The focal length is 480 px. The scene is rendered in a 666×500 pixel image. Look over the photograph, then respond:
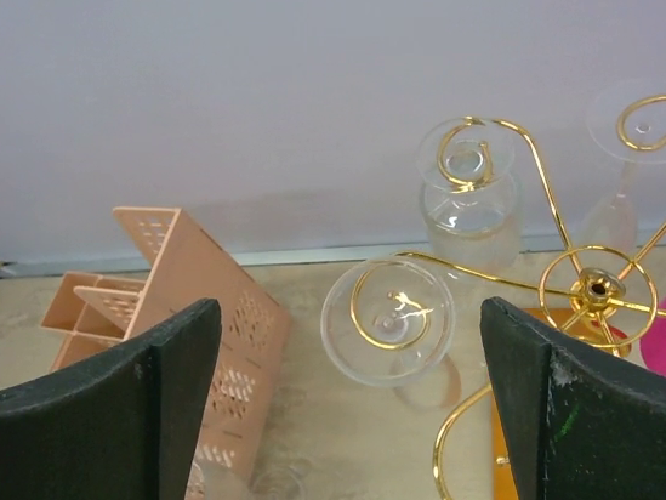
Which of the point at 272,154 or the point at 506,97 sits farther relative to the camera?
the point at 272,154

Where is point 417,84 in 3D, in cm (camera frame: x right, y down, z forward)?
(7.6, -14.8, 42.4)

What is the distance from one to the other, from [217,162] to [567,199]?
40.9cm

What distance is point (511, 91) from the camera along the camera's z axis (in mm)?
420

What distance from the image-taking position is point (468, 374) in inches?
21.54

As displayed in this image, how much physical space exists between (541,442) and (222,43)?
0.40m

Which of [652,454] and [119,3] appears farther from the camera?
[119,3]

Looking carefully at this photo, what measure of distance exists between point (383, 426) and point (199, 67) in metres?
0.43

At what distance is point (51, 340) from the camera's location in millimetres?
750

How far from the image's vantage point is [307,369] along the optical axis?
60.8 cm

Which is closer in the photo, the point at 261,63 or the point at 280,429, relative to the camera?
the point at 261,63

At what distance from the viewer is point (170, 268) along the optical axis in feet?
1.34

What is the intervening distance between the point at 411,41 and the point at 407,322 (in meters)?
0.25

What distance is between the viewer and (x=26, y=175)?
2.019ft

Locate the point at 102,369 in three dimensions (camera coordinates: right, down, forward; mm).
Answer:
(-44, 23, 91)

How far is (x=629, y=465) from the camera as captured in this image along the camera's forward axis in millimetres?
68

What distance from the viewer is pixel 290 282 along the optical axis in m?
0.68

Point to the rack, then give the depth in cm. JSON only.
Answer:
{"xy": [597, 285], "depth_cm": 23.7}
